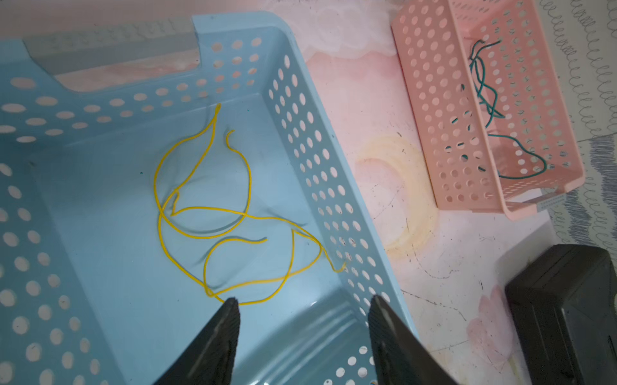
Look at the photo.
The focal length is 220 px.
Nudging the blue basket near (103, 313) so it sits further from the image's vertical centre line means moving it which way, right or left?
left

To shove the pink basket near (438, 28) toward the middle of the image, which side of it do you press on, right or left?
right

